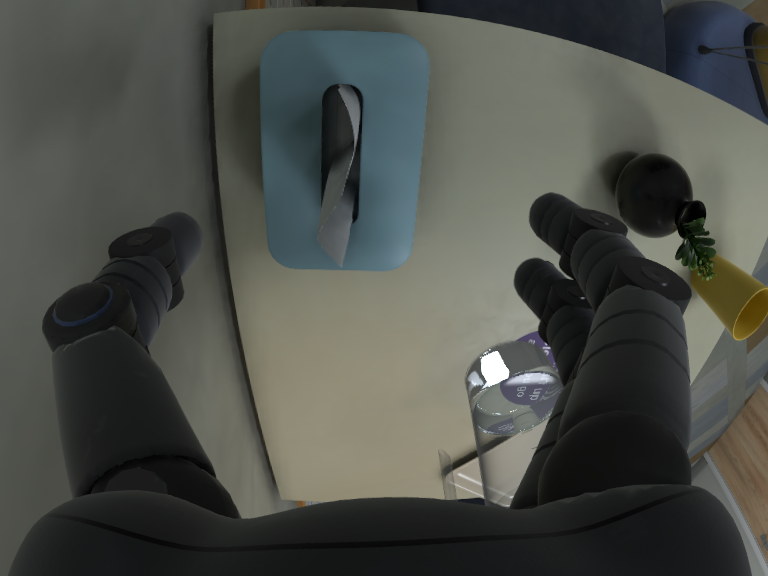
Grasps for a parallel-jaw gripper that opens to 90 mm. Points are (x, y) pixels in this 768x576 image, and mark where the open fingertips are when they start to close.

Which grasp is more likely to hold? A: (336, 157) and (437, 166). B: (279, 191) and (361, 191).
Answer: A

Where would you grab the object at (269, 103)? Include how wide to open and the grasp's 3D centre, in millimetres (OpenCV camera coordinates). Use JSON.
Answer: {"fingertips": [[255, 148], [340, 148]], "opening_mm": 61, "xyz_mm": [-61, -99, 261]}

